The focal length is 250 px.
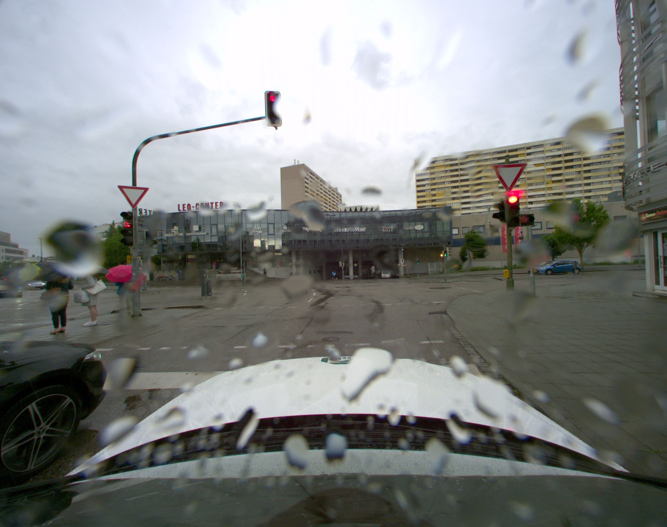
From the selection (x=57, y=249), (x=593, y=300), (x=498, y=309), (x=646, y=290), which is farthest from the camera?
(x=57, y=249)

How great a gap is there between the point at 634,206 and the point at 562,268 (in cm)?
1839

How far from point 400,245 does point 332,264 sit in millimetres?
24338

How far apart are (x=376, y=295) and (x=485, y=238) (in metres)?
47.1

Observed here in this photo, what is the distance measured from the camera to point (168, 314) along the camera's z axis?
839cm

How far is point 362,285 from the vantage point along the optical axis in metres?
20.3

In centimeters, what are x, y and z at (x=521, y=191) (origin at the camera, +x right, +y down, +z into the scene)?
(461, -174, 627)

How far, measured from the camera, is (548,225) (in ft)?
153

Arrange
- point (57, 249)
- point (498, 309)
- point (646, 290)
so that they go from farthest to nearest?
1. point (57, 249)
2. point (646, 290)
3. point (498, 309)

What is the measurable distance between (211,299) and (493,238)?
2105 inches

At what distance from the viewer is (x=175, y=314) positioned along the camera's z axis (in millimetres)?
8265

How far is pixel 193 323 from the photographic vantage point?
6990 mm

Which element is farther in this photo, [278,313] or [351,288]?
[351,288]

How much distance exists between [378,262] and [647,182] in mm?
58594

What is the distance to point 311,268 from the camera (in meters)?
54.2

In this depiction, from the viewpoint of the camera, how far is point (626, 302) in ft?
24.7

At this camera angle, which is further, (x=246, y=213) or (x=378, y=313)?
(x=246, y=213)

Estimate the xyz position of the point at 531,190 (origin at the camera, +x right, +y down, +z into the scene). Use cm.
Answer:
(480, -175, 619)

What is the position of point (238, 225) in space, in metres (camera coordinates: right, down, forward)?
(-17.01, -6.13, 42.74)

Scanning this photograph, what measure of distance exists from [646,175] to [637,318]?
6.04 meters

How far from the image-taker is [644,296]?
8.64 metres

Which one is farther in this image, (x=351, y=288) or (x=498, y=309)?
(x=351, y=288)

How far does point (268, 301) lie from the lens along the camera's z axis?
11507mm
